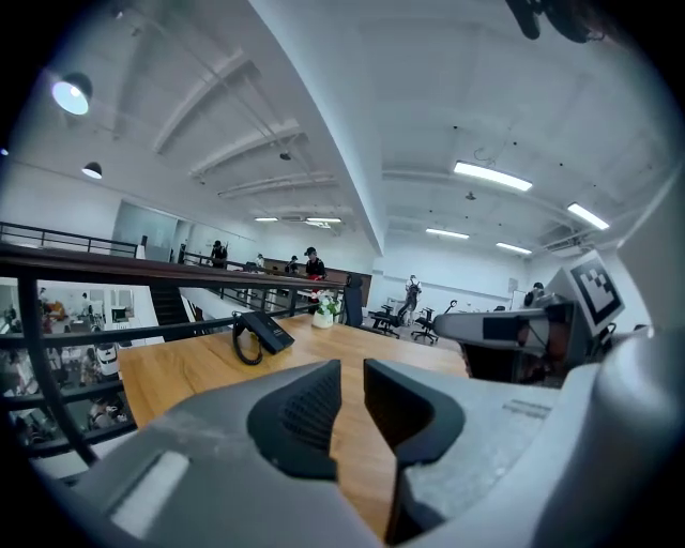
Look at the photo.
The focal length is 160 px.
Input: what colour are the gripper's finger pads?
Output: Black or very dark grey.
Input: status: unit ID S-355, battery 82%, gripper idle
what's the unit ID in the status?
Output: The unit ID is S-355.
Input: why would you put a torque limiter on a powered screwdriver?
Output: It stops the driver from over-tightening and stripping the screw or damaging the part.
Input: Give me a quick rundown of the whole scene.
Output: It's a fisheye view from a gripper over a wooden surface on an upper level, with a railing on the left looking down onto a lower floor. Several people are in the background, along with some office chairs. The ceiling is high and white with long light fixtures.
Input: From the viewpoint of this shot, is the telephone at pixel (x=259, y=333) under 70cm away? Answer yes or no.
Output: Yes
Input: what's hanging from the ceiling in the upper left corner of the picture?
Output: It's a dome-shaped pendant lamp, switched on.
